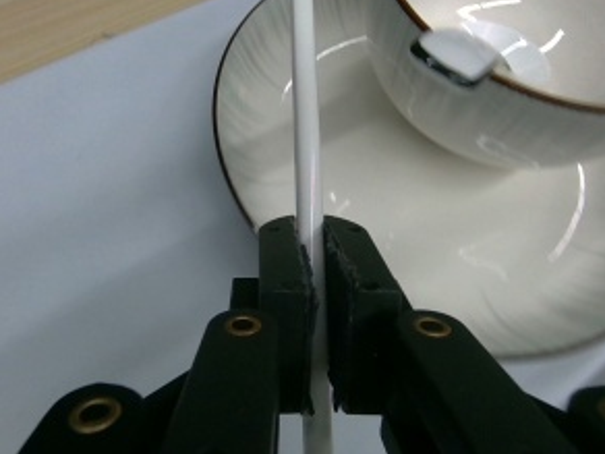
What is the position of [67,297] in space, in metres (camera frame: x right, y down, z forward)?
(-0.086, 0.026, 0.158)

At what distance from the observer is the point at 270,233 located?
10.0 cm

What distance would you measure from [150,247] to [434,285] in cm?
10.8

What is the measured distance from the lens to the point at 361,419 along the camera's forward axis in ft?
0.510

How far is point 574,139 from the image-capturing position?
0.136m

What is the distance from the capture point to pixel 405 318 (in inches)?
2.97

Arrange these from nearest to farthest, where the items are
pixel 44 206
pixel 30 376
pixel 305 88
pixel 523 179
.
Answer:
1. pixel 305 88
2. pixel 30 376
3. pixel 44 206
4. pixel 523 179

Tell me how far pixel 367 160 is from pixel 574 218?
8.5 cm

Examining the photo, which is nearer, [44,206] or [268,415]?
[268,415]

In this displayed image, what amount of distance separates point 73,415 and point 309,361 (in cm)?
4.2

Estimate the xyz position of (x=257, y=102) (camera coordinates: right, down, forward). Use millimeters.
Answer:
(-19, -51, 184)

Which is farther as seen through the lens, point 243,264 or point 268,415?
point 243,264

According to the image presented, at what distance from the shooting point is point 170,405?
0.211 ft

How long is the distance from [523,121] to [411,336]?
3.55 inches

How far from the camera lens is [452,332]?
0.236 ft

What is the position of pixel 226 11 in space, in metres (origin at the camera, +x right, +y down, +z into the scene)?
(-0.038, -0.108, 0.222)

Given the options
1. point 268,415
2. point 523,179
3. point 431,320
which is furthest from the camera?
point 523,179

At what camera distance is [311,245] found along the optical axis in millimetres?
102

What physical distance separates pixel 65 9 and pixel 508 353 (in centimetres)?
26.6

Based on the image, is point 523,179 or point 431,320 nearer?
point 431,320

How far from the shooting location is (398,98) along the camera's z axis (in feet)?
0.520

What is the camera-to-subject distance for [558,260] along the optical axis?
0.179 metres

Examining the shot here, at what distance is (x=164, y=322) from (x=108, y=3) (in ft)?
0.612
